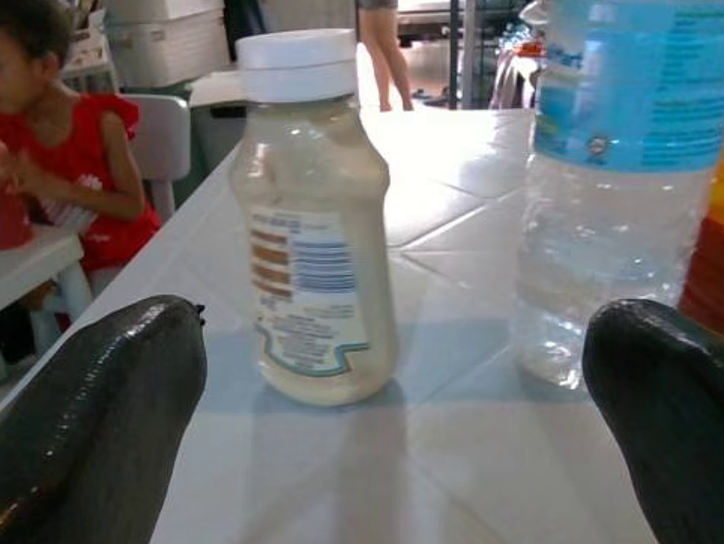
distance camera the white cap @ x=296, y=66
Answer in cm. 19.7 centimeters
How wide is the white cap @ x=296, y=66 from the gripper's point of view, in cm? 2.1 centimeters
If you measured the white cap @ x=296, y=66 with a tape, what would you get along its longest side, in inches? 1.5 inches
